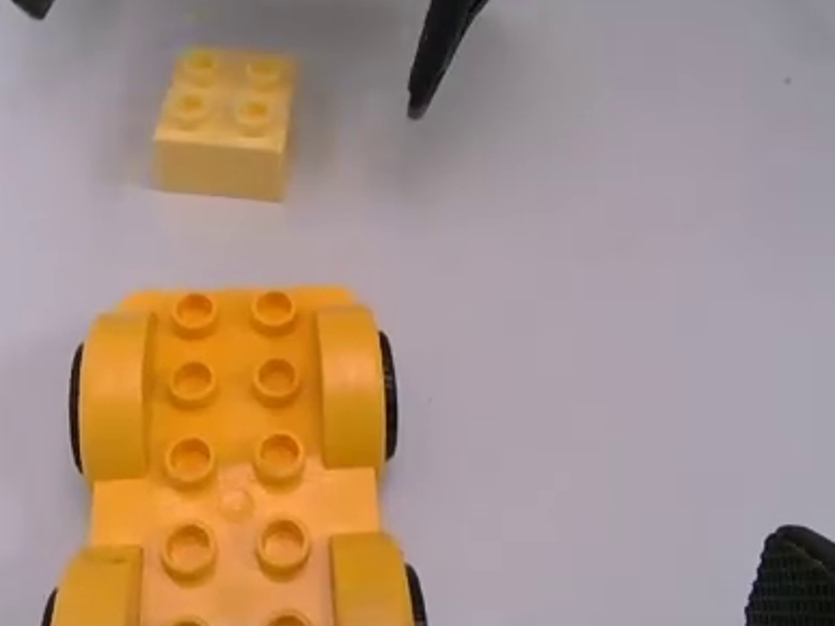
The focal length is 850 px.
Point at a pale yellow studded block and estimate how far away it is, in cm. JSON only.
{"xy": [227, 113], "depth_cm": 21.5}
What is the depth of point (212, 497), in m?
0.150
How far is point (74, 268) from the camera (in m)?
0.202
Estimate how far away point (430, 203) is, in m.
0.223
